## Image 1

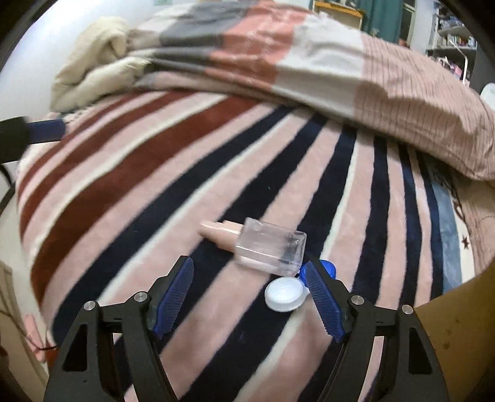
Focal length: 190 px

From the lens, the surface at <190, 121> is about 27.9 cm away.
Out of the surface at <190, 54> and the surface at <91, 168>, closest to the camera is the surface at <91, 168>.
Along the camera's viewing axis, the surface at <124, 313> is 5.9 cm out.
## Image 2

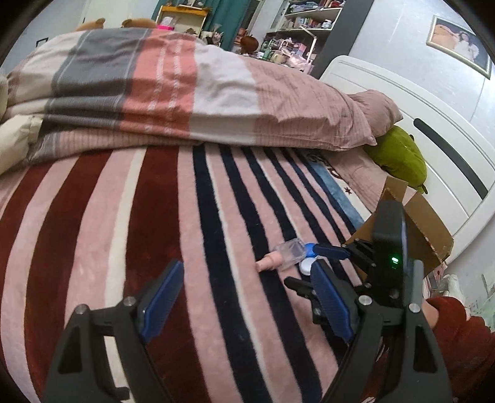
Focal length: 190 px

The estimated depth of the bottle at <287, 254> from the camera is 26.9 cm.
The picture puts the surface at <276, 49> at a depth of 127.2 cm.
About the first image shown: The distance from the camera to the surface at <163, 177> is 20.0 cm.
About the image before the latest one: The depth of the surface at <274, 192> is 19.9 cm.
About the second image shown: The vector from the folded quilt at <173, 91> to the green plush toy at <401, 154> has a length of 81.2 cm.
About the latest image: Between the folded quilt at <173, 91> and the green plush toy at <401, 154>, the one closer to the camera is the folded quilt.
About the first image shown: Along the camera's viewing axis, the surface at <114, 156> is 21.9 cm out.
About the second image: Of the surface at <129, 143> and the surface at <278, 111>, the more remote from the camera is the surface at <278, 111>.
